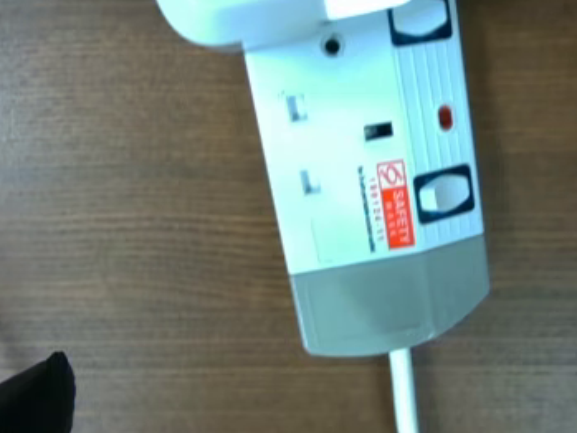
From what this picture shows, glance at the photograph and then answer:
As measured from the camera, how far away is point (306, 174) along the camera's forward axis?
6.45 inches

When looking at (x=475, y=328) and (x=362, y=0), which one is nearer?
(x=362, y=0)

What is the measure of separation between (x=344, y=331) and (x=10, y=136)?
0.434 feet

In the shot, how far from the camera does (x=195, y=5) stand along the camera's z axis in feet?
0.401

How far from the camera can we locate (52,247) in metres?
0.200

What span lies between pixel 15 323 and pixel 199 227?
7.9 cm

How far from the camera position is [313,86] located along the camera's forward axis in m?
0.156

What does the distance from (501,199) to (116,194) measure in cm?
13.6

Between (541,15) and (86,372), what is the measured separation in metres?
0.208

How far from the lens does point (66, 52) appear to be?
0.183 meters

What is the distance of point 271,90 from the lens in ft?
0.517

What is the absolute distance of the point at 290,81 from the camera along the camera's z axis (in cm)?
15.6

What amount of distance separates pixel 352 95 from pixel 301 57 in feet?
0.061

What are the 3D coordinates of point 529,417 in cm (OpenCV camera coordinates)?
(9.4, 7.8, 20.3)

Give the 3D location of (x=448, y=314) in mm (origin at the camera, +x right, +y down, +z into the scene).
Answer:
(53, 32, 173)

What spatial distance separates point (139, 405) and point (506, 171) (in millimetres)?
163

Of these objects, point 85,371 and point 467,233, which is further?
point 85,371

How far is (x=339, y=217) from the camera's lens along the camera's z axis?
6.54 inches

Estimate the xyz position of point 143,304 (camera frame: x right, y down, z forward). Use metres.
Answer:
(-0.053, 0.032, 0.203)

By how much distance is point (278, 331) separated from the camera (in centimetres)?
20.2

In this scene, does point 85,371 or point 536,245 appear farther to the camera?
point 85,371

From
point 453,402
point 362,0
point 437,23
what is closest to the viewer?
point 362,0

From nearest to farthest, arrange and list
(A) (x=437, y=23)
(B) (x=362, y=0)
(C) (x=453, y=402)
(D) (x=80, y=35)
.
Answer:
1. (B) (x=362, y=0)
2. (A) (x=437, y=23)
3. (D) (x=80, y=35)
4. (C) (x=453, y=402)
